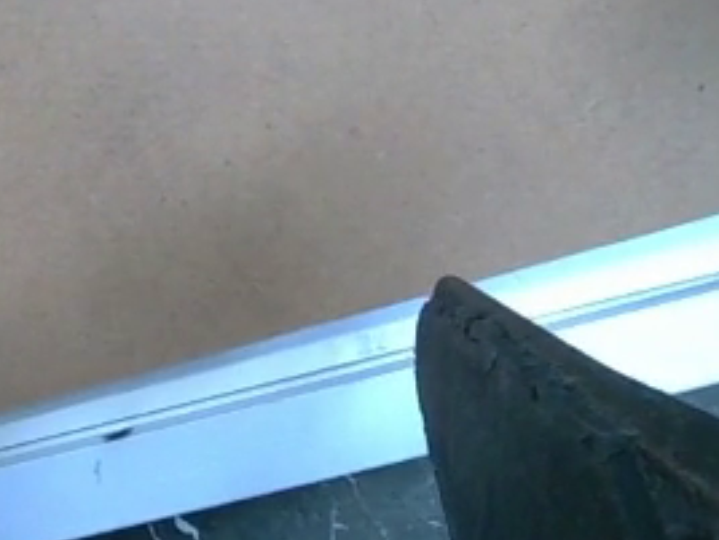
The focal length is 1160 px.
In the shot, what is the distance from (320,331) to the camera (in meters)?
0.205

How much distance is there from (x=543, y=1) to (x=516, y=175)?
3.1 centimetres

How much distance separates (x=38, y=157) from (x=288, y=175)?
0.146 feet

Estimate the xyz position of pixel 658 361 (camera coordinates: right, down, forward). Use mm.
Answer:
(49, 15, 208)

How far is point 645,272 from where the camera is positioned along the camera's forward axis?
0.211 metres

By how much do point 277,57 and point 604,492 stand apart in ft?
0.406

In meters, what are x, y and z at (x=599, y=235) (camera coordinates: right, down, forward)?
(0.040, -0.006, 0.210)

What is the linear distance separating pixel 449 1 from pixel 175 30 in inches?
1.89

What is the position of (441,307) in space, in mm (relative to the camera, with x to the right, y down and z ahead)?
(9, 4, 145)

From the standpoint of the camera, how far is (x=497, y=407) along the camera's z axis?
0.402 ft

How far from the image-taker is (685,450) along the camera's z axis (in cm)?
9.7

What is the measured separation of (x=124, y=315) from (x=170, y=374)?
0.043 ft

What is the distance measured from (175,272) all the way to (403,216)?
0.041m

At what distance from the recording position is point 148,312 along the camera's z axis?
0.204m

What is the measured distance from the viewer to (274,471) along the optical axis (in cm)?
20.2

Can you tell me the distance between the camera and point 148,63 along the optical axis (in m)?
0.200

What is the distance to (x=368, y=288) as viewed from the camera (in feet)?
0.679

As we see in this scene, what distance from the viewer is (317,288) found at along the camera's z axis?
0.206 m
